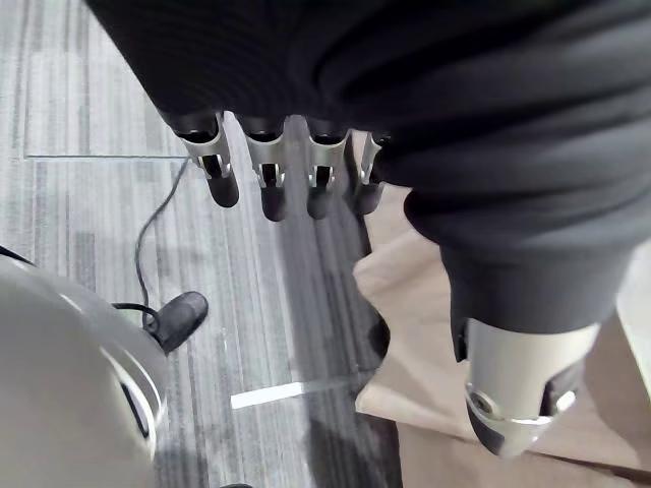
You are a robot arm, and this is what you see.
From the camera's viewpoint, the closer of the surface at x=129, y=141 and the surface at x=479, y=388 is the surface at x=479, y=388.
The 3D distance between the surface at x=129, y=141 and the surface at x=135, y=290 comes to 31.3 cm.
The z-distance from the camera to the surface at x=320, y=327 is 66.5 cm.
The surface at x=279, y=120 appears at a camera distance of 12.6 cm.
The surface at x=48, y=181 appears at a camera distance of 59.1 cm.
